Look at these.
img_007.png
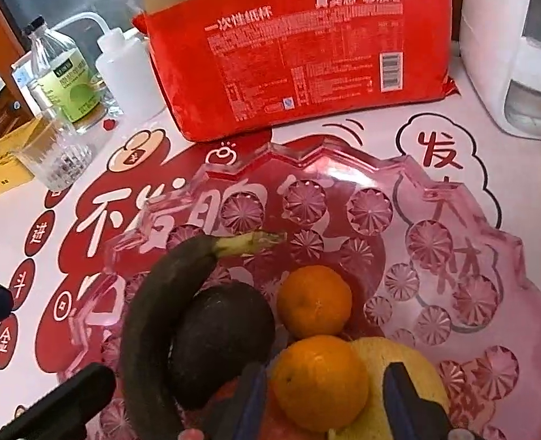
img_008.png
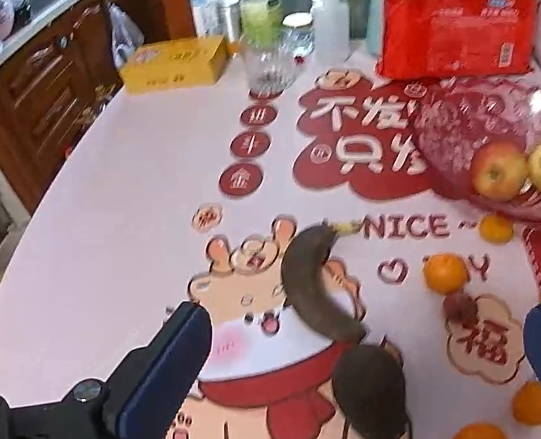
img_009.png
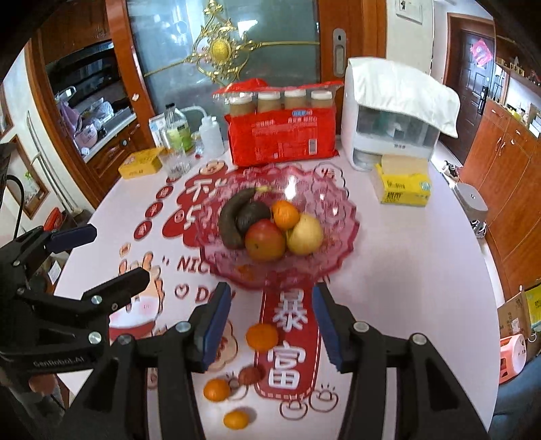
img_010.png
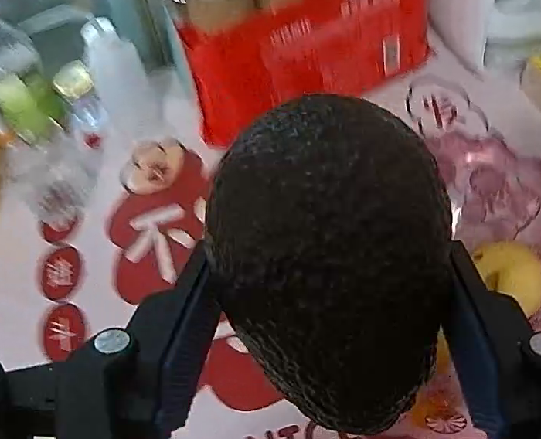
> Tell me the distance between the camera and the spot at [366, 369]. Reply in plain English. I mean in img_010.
Roughly 9.2cm.
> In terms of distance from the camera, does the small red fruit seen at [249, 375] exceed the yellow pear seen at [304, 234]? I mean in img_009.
No
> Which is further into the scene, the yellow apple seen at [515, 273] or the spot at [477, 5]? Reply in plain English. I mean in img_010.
the spot at [477, 5]
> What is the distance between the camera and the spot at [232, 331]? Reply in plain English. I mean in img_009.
It's about 28.9cm away.
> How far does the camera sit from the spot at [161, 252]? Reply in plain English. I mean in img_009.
Depth: 39.1cm.
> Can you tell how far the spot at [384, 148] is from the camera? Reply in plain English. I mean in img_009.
40.2cm, roughly.
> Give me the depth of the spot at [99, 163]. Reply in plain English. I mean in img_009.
That's 102.5cm.
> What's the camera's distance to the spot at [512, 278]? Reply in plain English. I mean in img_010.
Estimated at 31.7cm.
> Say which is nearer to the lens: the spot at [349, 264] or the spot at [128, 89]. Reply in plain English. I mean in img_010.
The spot at [349, 264] is closest.
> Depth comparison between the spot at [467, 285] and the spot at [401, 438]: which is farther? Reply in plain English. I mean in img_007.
Farther: the spot at [467, 285]
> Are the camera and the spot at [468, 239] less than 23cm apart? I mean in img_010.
No
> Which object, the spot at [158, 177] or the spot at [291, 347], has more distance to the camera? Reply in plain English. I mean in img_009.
It's the spot at [158, 177].
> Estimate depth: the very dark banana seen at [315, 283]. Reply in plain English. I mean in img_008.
That's 35.1cm.
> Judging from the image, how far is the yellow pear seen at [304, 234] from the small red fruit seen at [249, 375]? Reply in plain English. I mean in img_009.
Around 22.0cm.
